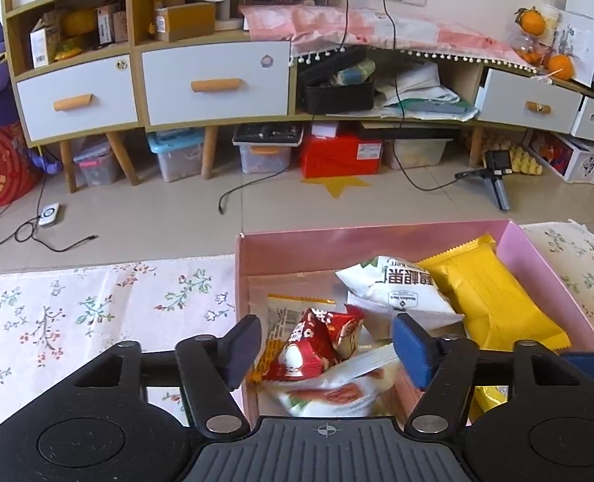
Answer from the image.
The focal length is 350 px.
Along the optical axis, the spot at (466,162) is offset behind the floral cloth @ (68,312) by eighty-four centimetres.
Of the two, the cabinet @ (214,77) and the large yellow packet @ (496,303), the one nearest the camera is the large yellow packet.
Of the pink box @ (549,274) and the spot at (507,111), the shallower in depth is the pink box @ (549,274).
The camera sees the red packet @ (306,347) at a depth of nineteen centimetres.
The camera sees the spot at (91,232) at a depth of eighty-one centimetres.
Taking depth into account, the large yellow packet @ (496,303) and the cabinet @ (214,77) are seventy-eight centimetres apart.
From the viewpoint of this photo, the spot at (122,313) is twenty-five centimetres away.
The spot at (94,187) lies at roughly ninety-five centimetres from the camera.
